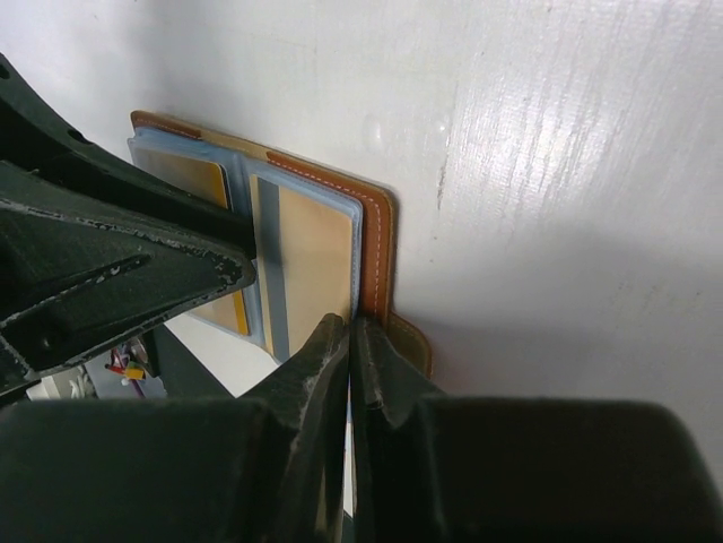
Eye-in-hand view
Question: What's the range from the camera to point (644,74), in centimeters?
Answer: About 7.6 centimeters from the camera.

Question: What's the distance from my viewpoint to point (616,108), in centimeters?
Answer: Depth: 8.0 centimeters.

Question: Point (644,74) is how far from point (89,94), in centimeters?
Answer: Best guess: 29.5 centimeters.

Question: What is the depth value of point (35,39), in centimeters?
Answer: Roughly 30.2 centimeters from the viewpoint.

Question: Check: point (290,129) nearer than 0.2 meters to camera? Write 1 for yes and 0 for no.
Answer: 1

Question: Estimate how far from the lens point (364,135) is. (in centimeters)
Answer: Looks like 12.5 centimeters.

